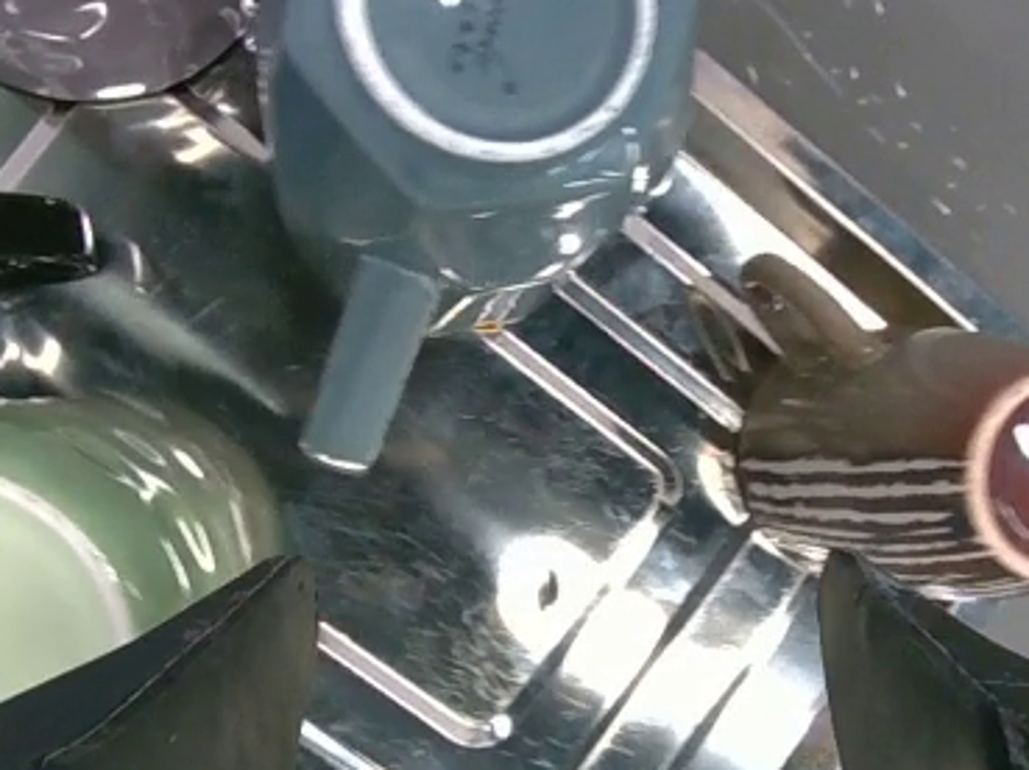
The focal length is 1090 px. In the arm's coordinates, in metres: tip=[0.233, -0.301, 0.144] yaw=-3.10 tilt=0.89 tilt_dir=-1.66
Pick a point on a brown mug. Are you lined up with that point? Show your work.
Brown mug: pixel (977, 464)
Where the gripper would land if lowered vertically: (492, 524)
Error right in the picture ≈ 0.085 m
Error up in the picture ≈ 0.015 m
Picture right, in the arm's axes = (cos(yaw), sin(yaw)) = (cos(-3.10), sin(-3.10)) = (-0.999, -0.042)
Picture up, in the arm's axes = (-sin(yaw), cos(yaw)) = (0.042, -0.999)
Move = error right × picture right + error up × picture up = 0.085 × (-0.999, -0.042) + 0.015 × (0.042, -0.999) = (-0.084, -0.019) m
Goal = tip + move = (0.233, -0.301) + (-0.084, -0.019) = (0.149, -0.320) m
Length of the move = √((-0.084)² + (-0.019)²) = 0.086 m
Lined up (within 0.02 m)? 0.086 ≥ 0.02, so no
